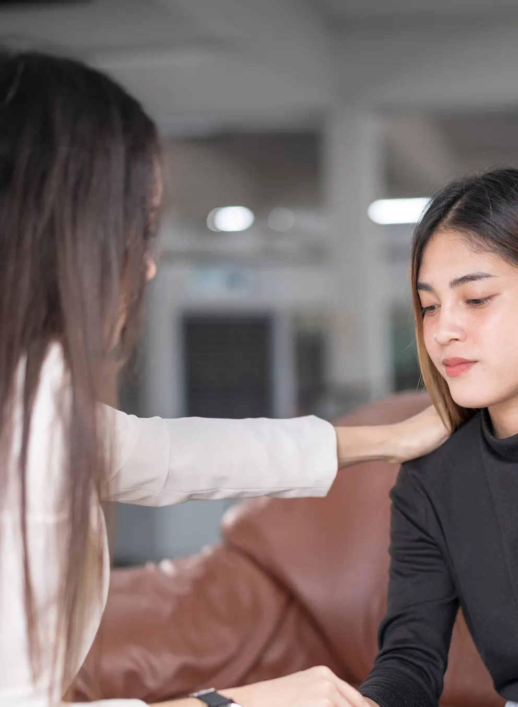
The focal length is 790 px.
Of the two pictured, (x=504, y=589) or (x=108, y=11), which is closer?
(x=504, y=589)

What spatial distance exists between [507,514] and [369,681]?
29cm

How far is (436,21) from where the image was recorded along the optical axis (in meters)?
4.91

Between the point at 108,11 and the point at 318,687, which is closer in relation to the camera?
the point at 318,687

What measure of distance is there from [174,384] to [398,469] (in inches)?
261

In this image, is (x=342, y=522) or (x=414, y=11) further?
(x=414, y=11)

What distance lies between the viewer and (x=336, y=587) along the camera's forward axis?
1.65 metres

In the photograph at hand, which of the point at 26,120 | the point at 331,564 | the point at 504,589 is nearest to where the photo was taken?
the point at 26,120

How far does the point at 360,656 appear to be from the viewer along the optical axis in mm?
1630

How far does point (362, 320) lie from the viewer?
5391mm

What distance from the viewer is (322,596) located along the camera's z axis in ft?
5.41

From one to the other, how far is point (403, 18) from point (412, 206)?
3.08 m

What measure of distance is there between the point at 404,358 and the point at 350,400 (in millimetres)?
2640

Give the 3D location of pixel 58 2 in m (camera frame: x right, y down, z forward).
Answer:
(-1.07, -1.87, 4.23)

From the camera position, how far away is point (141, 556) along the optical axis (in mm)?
5414

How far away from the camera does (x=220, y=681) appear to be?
1.65 m

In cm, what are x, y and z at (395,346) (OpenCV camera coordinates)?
(146, -7, 847)

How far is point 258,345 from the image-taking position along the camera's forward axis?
862 cm

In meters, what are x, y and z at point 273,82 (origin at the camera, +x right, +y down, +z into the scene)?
(0.09, -1.75, 5.13)

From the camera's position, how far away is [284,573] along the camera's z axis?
5.54 ft

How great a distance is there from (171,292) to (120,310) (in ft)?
24.7

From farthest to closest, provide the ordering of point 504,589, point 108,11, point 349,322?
point 349,322
point 108,11
point 504,589

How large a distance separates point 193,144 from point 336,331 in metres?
2.59
